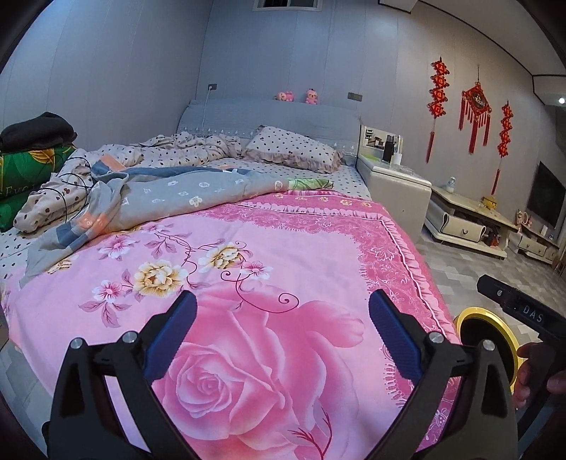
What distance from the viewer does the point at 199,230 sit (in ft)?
1.747

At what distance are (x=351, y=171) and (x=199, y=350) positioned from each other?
169.6 centimetres

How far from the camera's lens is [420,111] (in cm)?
184.1

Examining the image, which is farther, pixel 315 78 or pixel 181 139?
pixel 315 78

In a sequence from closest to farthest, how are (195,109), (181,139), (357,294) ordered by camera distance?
(357,294) < (181,139) < (195,109)

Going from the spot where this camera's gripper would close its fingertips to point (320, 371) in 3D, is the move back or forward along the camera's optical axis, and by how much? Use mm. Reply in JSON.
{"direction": "forward", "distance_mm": 90}

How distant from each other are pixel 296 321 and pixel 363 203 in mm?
634

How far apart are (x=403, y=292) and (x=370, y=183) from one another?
1.025m

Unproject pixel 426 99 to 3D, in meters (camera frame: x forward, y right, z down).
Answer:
(1.750, 1.623, -1.493)

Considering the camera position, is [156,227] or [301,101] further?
[301,101]

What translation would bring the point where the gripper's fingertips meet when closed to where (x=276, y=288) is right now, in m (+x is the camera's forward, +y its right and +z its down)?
(0.244, -0.014, 0.069)

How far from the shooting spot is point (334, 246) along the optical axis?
0.517m

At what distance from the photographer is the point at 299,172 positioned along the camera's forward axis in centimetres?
154.8

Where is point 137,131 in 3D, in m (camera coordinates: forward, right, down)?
(1.564, -1.388, -0.931)

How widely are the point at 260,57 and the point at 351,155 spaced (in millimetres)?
1606

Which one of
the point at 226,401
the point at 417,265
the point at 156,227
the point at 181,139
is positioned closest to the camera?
the point at 226,401

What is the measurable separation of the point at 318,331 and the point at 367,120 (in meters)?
2.381

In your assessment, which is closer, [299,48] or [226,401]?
[226,401]

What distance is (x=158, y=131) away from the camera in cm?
185.5

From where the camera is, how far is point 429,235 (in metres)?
1.901

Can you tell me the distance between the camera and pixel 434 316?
11.85 inches

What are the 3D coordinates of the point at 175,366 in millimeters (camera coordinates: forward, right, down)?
(198, -129, 162)

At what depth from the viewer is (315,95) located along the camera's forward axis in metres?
2.016

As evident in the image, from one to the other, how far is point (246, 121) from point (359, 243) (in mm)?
1962

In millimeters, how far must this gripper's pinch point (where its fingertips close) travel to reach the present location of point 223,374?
164

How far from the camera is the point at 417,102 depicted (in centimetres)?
180.2

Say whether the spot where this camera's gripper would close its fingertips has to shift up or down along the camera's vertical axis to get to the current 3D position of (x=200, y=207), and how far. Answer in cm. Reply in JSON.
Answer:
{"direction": "up", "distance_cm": 10.6}
